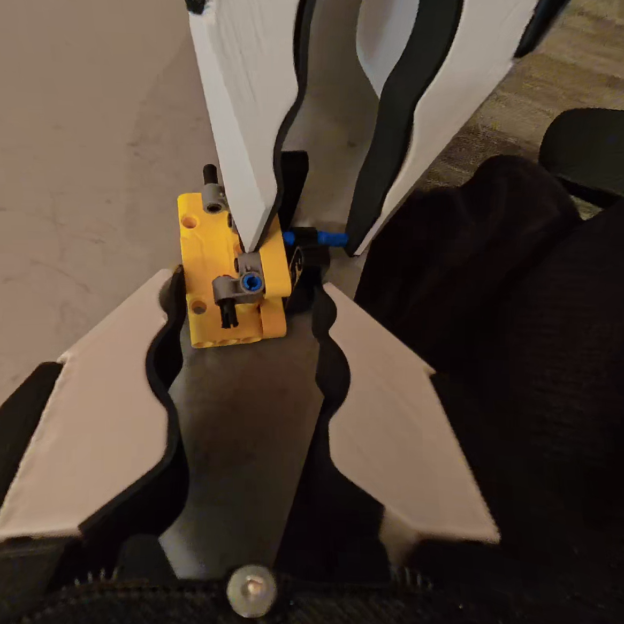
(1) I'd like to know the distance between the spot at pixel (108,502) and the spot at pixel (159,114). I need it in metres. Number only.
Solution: 0.157
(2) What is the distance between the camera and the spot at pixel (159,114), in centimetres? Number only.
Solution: 17.0
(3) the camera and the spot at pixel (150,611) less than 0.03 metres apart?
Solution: No.
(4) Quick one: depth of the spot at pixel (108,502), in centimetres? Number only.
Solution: 6.2
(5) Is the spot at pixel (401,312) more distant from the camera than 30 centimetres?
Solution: No.
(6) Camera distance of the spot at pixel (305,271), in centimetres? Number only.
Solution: 13.5
